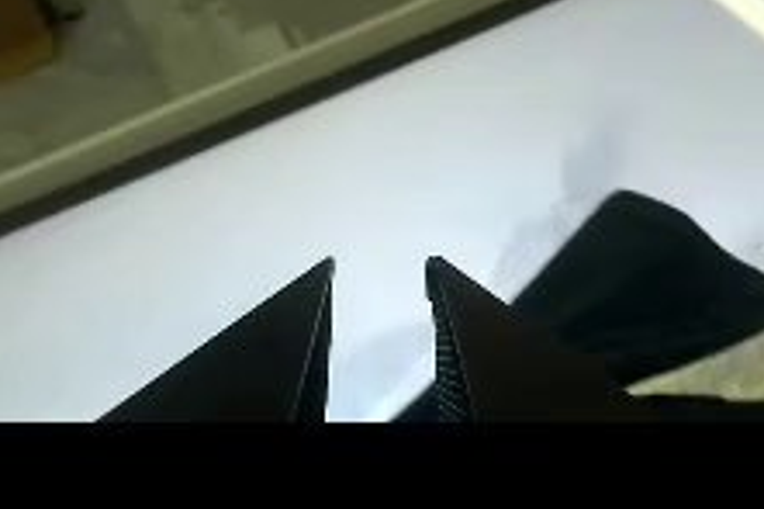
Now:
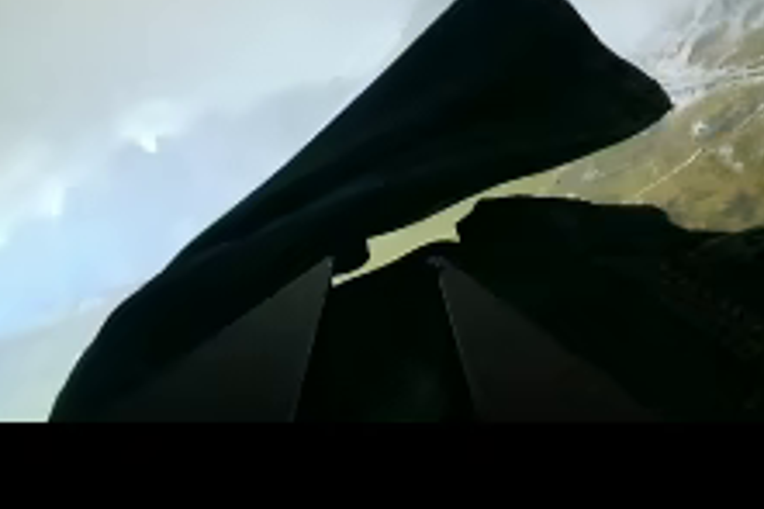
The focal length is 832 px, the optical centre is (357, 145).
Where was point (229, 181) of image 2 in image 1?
[403, 389]
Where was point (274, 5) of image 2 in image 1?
[437, 231]
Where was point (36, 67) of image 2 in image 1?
[238, 293]
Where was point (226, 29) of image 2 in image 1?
[396, 254]
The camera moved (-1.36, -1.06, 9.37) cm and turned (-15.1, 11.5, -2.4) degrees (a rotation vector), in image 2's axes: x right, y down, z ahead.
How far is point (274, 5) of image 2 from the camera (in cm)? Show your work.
Same point in image 1: (437, 231)
Lens distortion: small
Without the rotation = (437, 231) rotated by (15.1, -11.5, 2.4) degrees = (269, 9)
Parallax in x = 269 - 274 = -5 px, too small to triangulate
Estimated depth ≈ 66.3 cm
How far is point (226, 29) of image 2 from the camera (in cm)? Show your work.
Same point in image 1: (396, 254)
Lens distortion: small
Without the rotation = (396, 254) rotated by (15.1, -11.5, 2.4) degrees = (227, 31)
Parallax in y = 31 - 29 = 2 px, too small to triangulate
Estimated depth ≈ 65.6 cm
